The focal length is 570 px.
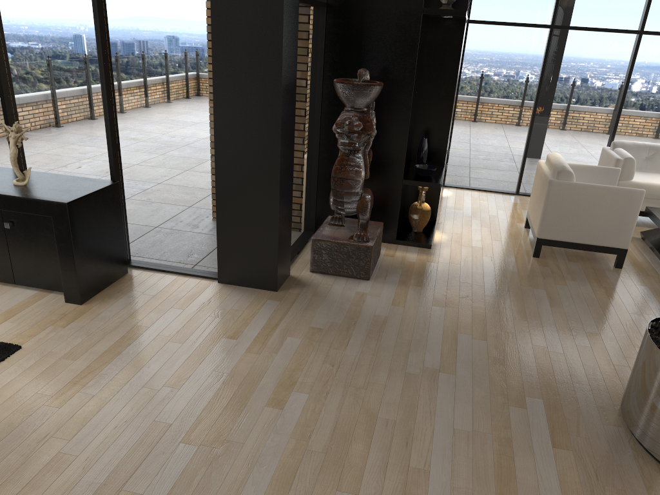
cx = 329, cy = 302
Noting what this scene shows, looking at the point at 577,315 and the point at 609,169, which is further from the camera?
the point at 609,169

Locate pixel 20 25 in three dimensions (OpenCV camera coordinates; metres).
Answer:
(-2.22, -1.98, 4.07)

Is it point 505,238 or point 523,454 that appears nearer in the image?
point 523,454

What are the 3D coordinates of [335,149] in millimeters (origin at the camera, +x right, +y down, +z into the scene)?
(51, -1421, 5289)

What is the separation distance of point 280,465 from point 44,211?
7.83ft

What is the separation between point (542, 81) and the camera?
6.98 m

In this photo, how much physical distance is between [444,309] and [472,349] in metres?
0.60

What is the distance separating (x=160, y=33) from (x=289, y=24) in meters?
0.91

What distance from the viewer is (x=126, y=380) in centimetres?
322

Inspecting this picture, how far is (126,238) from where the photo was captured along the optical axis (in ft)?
15.2

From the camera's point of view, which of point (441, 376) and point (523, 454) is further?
point (441, 376)

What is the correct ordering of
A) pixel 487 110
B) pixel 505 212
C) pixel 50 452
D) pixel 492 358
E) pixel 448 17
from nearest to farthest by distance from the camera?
pixel 50 452
pixel 492 358
pixel 448 17
pixel 505 212
pixel 487 110

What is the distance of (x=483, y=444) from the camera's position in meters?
2.90

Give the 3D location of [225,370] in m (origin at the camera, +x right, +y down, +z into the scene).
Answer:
(-0.62, 0.40, 3.37)

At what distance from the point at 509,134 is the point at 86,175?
527 cm

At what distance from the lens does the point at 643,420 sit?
2.92 metres

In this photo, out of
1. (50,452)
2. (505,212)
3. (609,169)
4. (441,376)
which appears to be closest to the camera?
(50,452)

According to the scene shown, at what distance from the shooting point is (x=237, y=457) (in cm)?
270

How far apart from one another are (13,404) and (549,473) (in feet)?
8.95

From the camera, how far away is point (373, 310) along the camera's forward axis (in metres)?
4.20

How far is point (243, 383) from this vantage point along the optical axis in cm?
326

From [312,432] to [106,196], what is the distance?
7.88 ft

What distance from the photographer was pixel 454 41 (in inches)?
212
